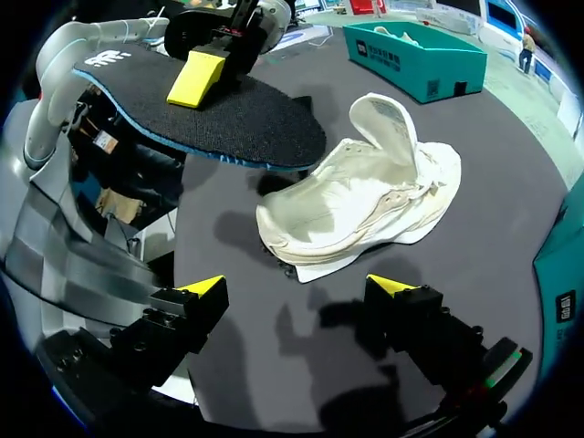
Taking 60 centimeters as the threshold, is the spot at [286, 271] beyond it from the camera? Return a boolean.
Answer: False
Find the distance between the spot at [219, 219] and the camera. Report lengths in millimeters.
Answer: Its depth is about 342 millimeters.
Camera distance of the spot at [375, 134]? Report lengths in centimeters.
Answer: It's roughly 16.7 centimeters from the lens.
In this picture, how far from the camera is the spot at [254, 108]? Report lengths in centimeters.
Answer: I'd estimate 11.2 centimeters.
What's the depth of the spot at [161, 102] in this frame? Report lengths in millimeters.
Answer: Roughly 81 millimeters.
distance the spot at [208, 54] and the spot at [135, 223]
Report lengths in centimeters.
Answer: Somewhere around 198.5 centimeters.
